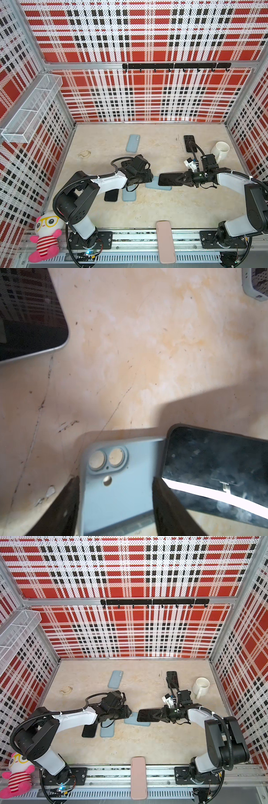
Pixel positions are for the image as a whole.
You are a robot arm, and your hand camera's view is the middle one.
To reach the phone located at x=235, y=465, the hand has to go right.
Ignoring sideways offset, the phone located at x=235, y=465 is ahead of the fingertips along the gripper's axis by 3.4 centimeters.
